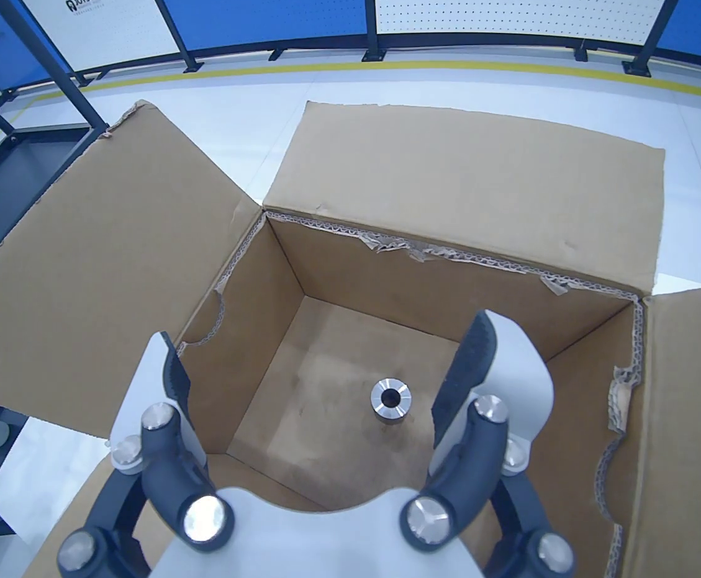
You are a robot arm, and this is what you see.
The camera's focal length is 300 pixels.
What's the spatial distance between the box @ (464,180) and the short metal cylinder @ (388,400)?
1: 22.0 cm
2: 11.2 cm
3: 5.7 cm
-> 1
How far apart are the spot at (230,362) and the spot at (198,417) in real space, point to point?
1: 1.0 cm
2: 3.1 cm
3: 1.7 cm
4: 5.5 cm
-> 4
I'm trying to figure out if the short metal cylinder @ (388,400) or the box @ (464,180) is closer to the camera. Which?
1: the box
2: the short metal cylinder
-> 1
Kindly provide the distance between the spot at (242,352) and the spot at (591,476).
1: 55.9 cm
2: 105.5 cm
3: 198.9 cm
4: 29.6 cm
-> 4
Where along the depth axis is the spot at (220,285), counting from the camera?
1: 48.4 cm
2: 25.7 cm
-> 2
